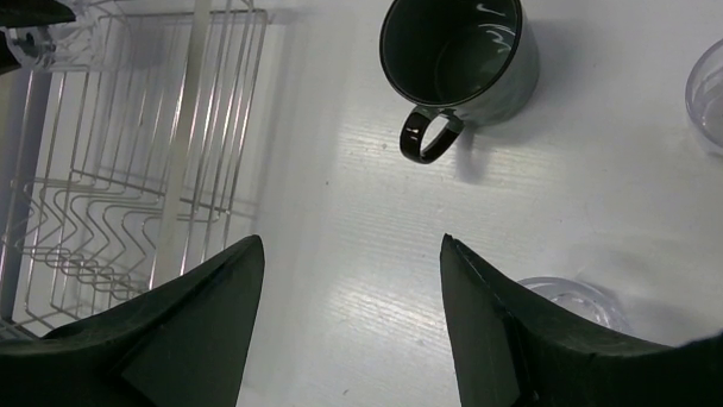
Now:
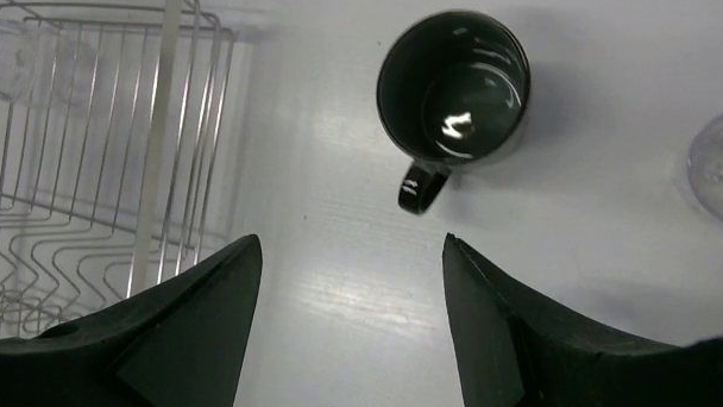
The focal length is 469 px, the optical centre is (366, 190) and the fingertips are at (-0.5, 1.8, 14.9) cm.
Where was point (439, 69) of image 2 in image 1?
[449, 30]
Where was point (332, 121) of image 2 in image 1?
[356, 92]
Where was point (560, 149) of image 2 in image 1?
[570, 103]
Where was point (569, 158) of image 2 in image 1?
[579, 112]
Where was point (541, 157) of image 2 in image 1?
[553, 112]
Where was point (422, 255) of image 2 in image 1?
[435, 215]
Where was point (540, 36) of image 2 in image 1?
out of view
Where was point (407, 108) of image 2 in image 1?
[418, 66]
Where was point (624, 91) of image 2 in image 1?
[634, 40]
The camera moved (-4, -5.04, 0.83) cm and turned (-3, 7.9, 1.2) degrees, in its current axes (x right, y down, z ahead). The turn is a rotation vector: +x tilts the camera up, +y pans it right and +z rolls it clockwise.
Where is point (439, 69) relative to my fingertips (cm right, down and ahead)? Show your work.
Match in image 1: (449, 30)
Lens distortion: small
With the camera's turn undone = (449, 30) rotated by (3, -7.9, -1.2) degrees = (381, 4)
Shift in y = 4 - 69 = -65 px
Pixels from centre = 4 - 190 = -186 px
Depth = (focal length * move down - pixels from centre * move ahead) / shift = (469 * (-5.04) - (-186) * 0.83) / (-65) = (-2363.76 - (-154.38)) / (-65) = -2209.38 / (-65) = 34.0 cm
Right of the camera = (x - centre x) * depth / focal length = (439 - 366) * 34.0 / 469 = 5.3 cm
Down from the camera = (y - centre y) * depth / focal length = (69 - 190) * 34.0 / 469 = -8.8 cm
From the fingertips = (right, down, depth) - fingertips = (5.3, -8.8, 34.0) - (-0.5, 1.8, 14.9) = (5.8, -10.6, 19.1) cm
Would closing now pinch that exact spot? no
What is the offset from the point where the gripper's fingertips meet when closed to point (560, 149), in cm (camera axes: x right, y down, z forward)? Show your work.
Match in image 1: (570, 103)
Lens distortion: small
With the camera's turn undone = (570, 103) rotated by (3, -7.9, -1.2) degrees = (497, 79)
Shift in y = 79 - 149 = -70 px
Pixels from centre = 79 - 190 = -111 px
Depth = (focal length * move down - pixels from centre * move ahead) / shift = (469 * (-5.04) - (-111) * 0.83) / (-70) = (-2363.76 - (-92.13)) / (-70) = -2271.63 / (-70) = 32.5 cm
Right of the camera = (x - centre x) * depth / focal length = (560 - 366) * 32.5 / 469 = 13.4 cm
Down from the camera = (y - centre y) * depth / focal length = (149 - 190) * 32.5 / 469 = -2.8 cm
From the fingertips = (right, down, depth) - fingertips = (13.4, -2.8, 32.5) - (-0.5, 1.8, 14.9) = (13.9, -4.6, 17.6) cm
Would closing now pinch that exact spot? no
